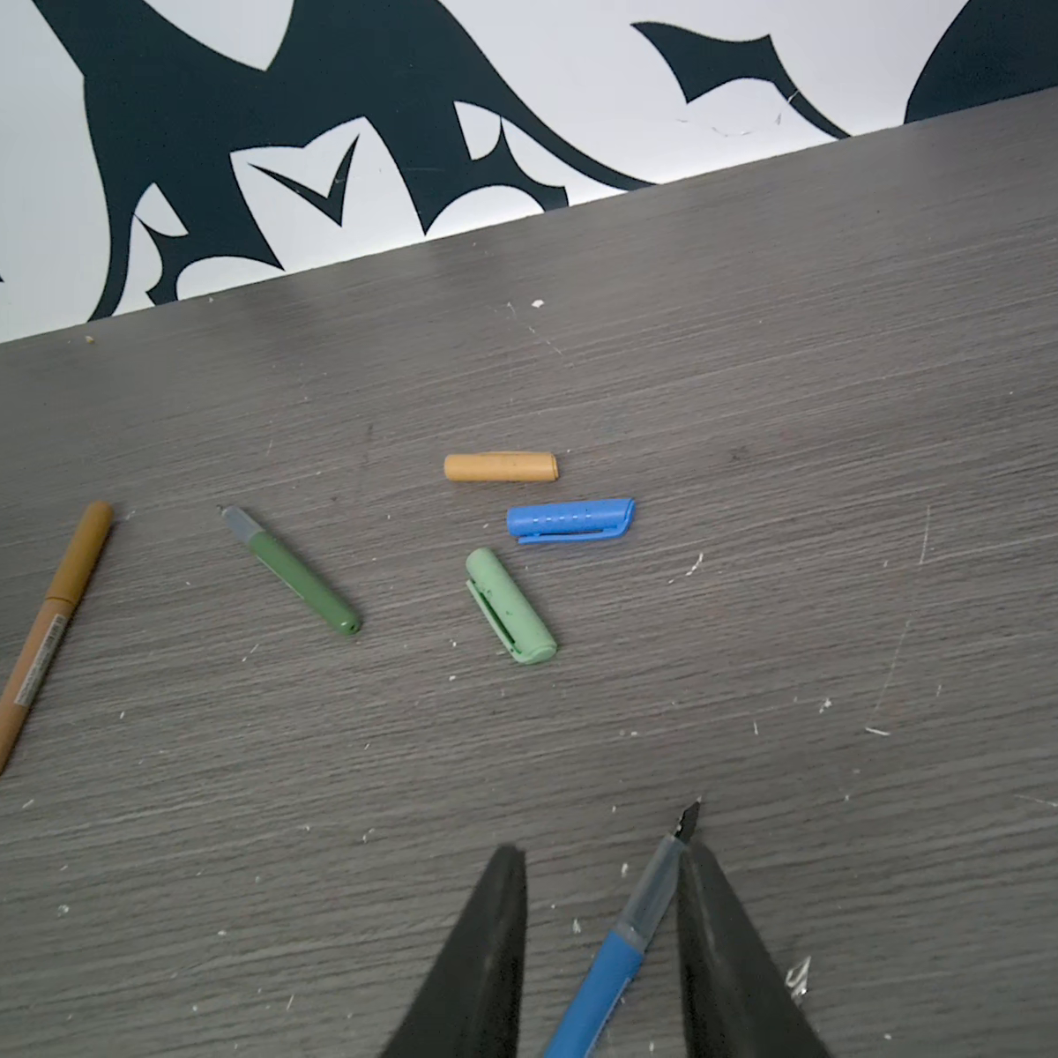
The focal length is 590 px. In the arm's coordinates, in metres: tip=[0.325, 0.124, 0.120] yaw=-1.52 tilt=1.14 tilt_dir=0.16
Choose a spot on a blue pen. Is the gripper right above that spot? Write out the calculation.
Blue pen: at (622, 953)
Spot straight below the gripper: (682, 944)
Error right in the image ~ -0.017 m
Error up in the image ~ -0.002 m
Image right, in the arm's axes = (cos(yaw), sin(yaw)) = (cos(-1.52), sin(-1.52)) = (0.051, -0.999)
Image up, in the arm's axes = (-sin(yaw), cos(yaw)) = (0.999, 0.051)
Move = error right * image right + error up * image up = -0.017 * (0.051, -0.999) + (-0.002) * (0.999, 0.051) = (-0.003, 0.017) m
Target = tip + move = (0.325, 0.124) + (-0.003, 0.017) = (0.322, 0.141) m
Distance to move = sqrt((-0.003)**2 + 0.017**2) = 0.017 m
Lined up (within 0.02 m)? 0.017 < 0.02, so yes
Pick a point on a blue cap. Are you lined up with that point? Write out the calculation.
Blue cap: at (570, 521)
Spot straight below the gripper: (682, 944)
Error right in the image ~ -0.036 m
Error up in the image ~ 0.151 m
Image right, in the arm's axes = (cos(yaw), sin(yaw)) = (cos(-1.52), sin(-1.52)) = (0.051, -0.999)
Image up, in the arm's axes = (-sin(yaw), cos(yaw)) = (0.999, 0.051)
Move = error right * image right + error up * image up = -0.036 * (0.051, -0.999) + 0.151 * (0.999, 0.051) = (0.149, 0.044) m
Target = tip + move = (0.325, 0.124) + (0.149, 0.044) = (0.474, 0.168) m
Distance to move = sqrt(0.149**2 + 0.044**2) = 0.155 m
Lined up (within 0.02 m)? 0.155 >= 0.02, so no
